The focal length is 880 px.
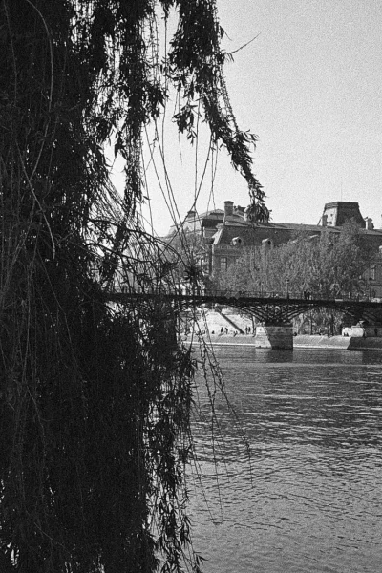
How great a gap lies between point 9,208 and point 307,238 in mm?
71129

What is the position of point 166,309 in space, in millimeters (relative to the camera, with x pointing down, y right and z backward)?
(97, -101, -3610)

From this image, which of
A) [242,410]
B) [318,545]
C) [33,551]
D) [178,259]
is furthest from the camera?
[242,410]

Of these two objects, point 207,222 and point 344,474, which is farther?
point 344,474

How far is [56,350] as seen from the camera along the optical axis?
3183mm

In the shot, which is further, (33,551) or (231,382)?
(231,382)

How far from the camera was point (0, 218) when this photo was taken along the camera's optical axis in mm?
2776

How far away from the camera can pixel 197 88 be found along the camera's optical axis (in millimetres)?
3444

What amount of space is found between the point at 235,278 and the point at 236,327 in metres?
21.3

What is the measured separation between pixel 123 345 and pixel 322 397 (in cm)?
2192

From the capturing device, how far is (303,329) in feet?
230

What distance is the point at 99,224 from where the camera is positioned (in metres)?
3.50

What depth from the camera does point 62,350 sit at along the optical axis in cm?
324

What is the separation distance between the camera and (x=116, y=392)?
11.6 ft

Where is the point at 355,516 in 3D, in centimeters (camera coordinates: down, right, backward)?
(267, 191, -1010)

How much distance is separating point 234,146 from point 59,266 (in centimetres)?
83

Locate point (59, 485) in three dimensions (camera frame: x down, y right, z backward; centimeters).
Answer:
(76, -50, -329)

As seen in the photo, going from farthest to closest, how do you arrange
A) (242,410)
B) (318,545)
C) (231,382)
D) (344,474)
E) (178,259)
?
(231,382), (242,410), (344,474), (318,545), (178,259)

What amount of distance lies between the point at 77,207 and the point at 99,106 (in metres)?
0.56

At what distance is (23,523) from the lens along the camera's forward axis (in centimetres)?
288

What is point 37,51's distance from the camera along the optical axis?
316cm

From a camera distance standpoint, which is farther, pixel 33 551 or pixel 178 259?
pixel 178 259

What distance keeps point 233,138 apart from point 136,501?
1511 mm
